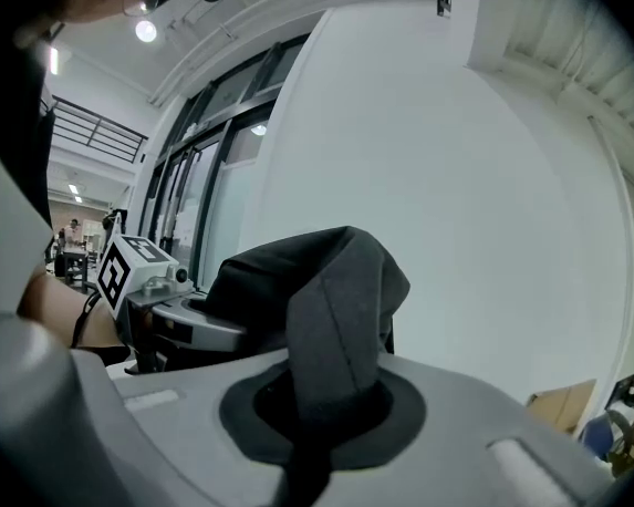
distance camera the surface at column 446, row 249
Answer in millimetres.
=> 479 millimetres.
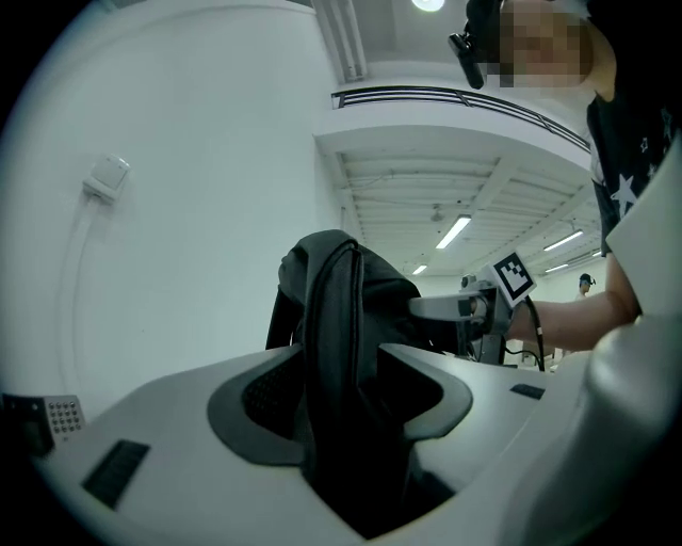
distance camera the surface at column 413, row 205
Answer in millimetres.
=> 2367 millimetres.
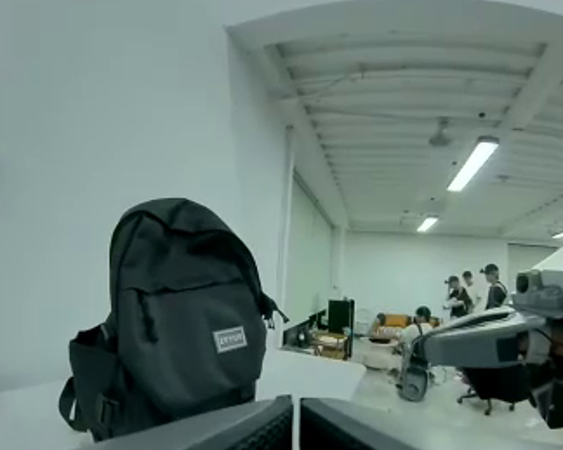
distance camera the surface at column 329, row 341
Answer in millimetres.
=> 3304 millimetres.
